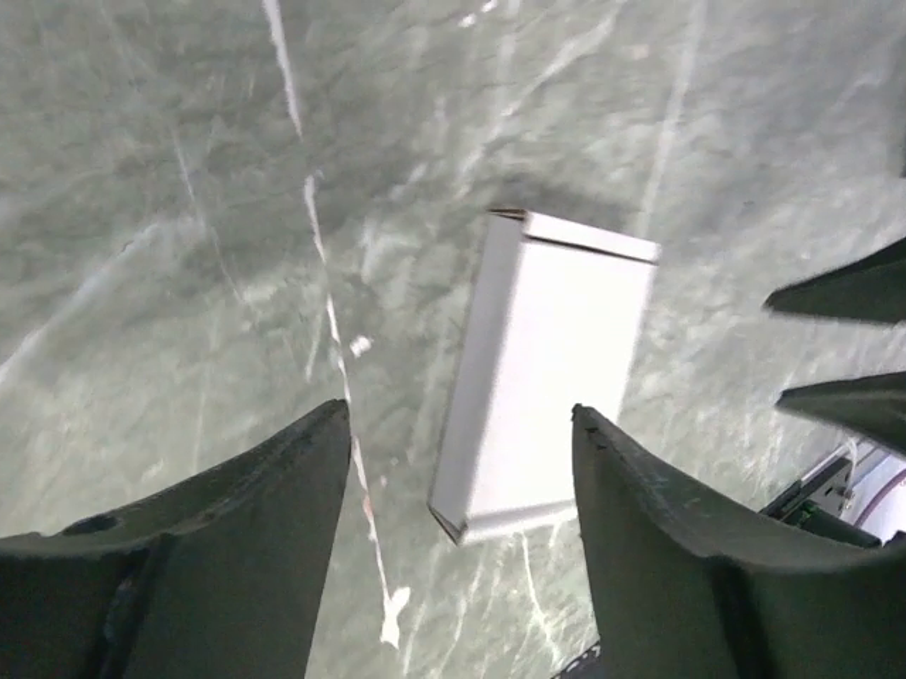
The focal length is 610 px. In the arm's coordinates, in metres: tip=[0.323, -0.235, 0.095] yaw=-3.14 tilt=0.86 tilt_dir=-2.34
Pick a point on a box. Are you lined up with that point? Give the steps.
Box: at (562, 286)
Spot straight below the gripper: (313, 333)
Error right in the picture ≈ 0.093 m
Error up in the picture ≈ 0.010 m
Picture right, in the arm's axes = (cos(yaw), sin(yaw)) = (cos(-3.14), sin(-3.14)) = (-1.000, -0.002)
Picture up, in the arm's axes = (-sin(yaw), cos(yaw)) = (0.002, -1.000)
Move = error right × picture right + error up × picture up = 0.093 × (-1.000, -0.002) + 0.010 × (0.002, -1.000) = (-0.093, -0.010) m
Goal = tip + move = (0.323, -0.235) + (-0.093, -0.010) = (0.230, -0.245) m
Length of the move = √((-0.093)² + (-0.010)²) = 0.094 m
Lined up (within 0.02 m)? 0.094 ≥ 0.02, so no
